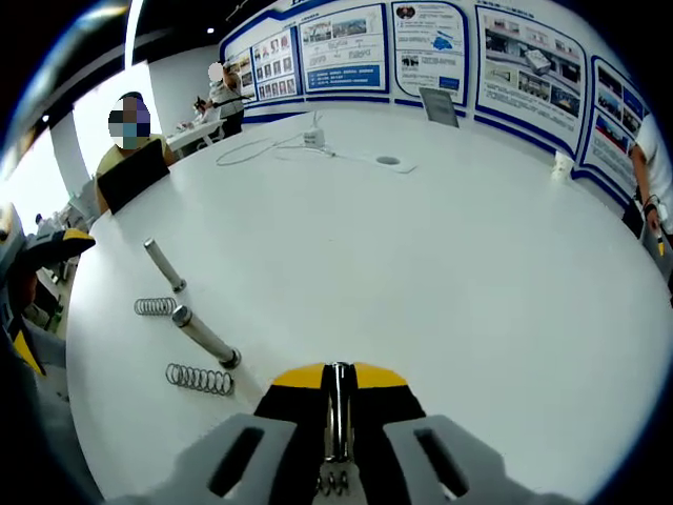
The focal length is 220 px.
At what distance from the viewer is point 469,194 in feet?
0.865

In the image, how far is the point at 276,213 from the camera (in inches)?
9.61

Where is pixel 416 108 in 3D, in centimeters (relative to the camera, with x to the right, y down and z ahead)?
(70.9, -140.5, 161.2)

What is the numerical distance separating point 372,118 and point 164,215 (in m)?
0.739

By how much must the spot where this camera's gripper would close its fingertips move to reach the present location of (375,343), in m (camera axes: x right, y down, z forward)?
(0.018, -0.009, 0.006)

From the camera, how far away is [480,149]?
449 mm

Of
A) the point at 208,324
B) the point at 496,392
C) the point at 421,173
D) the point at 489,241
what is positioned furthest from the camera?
the point at 421,173

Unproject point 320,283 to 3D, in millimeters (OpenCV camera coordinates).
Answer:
(-16, 18, 169)

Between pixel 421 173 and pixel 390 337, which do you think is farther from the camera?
pixel 421 173

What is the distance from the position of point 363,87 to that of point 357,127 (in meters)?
1.865

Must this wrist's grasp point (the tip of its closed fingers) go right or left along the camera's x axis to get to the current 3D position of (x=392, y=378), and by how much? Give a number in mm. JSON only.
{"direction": "right", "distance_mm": 19}

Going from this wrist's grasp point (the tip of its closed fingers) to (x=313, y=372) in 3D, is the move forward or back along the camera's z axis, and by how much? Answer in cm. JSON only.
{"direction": "back", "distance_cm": 2.9}

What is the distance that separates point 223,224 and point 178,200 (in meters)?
0.185

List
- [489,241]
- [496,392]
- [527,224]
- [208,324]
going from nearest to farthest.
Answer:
1. [496,392]
2. [208,324]
3. [489,241]
4. [527,224]

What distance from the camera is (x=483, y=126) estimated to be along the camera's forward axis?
1309 millimetres

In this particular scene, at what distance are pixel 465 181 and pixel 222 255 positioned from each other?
0.350 metres

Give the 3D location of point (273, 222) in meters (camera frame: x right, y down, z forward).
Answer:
(-0.072, -0.041, 0.230)

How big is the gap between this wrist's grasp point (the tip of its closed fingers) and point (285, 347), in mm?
40

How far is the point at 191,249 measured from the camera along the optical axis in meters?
0.209

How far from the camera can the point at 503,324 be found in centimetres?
12.9

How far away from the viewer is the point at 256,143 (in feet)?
1.706

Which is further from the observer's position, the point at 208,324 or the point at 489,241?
the point at 489,241

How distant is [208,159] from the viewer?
1.585 ft

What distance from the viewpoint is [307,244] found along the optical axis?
20.1 centimetres

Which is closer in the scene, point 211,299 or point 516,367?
point 516,367

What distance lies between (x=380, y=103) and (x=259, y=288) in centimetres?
233.6
